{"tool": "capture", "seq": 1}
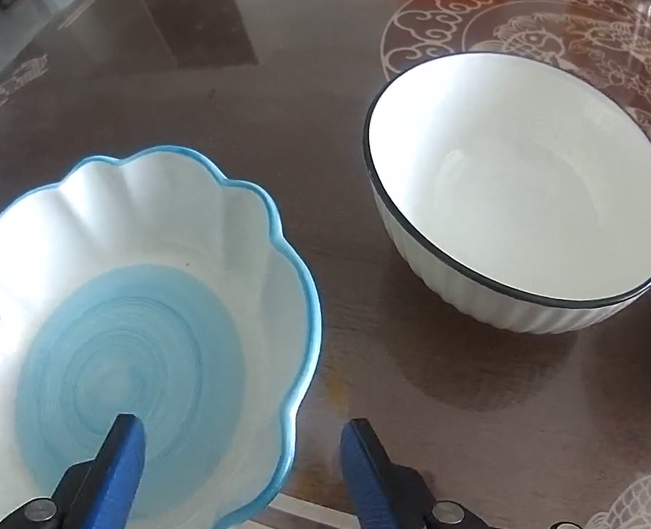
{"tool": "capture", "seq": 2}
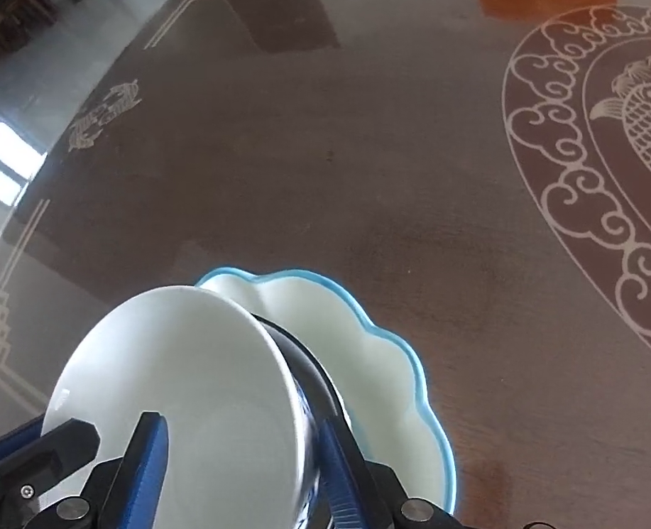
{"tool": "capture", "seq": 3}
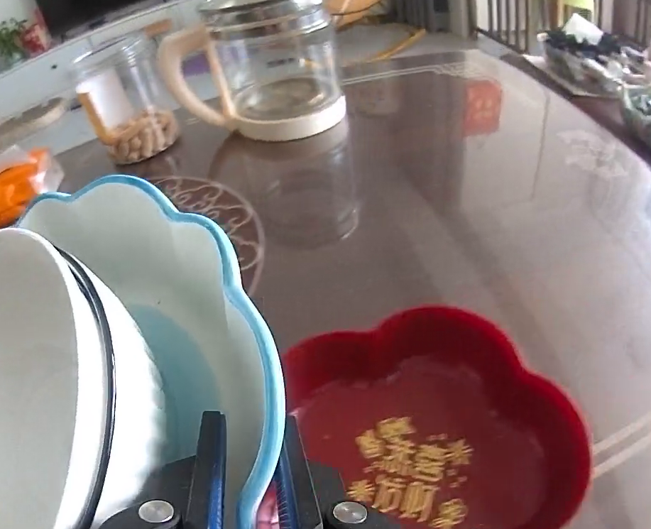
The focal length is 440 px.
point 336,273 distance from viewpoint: 34.9 centimeters
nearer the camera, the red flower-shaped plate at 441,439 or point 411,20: The red flower-shaped plate at 441,439
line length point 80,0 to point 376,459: 306.1 centimeters
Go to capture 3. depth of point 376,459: 22.1 centimeters
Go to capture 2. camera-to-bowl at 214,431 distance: 14.5 centimeters
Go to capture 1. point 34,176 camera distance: 26.1 centimeters
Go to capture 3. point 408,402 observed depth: 24.3 centimeters
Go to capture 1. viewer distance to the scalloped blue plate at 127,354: 16.7 centimeters
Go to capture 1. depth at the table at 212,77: 27.9 centimeters
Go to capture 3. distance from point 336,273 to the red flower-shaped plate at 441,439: 16.2 centimeters
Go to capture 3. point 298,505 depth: 7.6 centimeters
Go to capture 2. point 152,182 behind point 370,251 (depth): 9.2 centimeters
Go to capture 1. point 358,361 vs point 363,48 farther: Point 363,48
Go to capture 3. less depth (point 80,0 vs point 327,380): Point 327,380
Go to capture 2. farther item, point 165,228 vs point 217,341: Point 165,228
